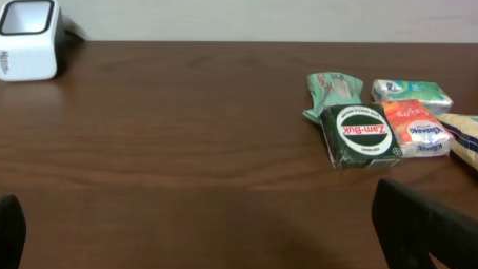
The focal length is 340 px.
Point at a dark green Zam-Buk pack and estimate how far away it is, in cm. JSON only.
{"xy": [362, 143], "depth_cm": 33.5}
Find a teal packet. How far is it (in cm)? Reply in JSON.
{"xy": [336, 88], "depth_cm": 41.7}
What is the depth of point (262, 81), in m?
0.494
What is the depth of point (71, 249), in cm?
26.7
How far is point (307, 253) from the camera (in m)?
0.265
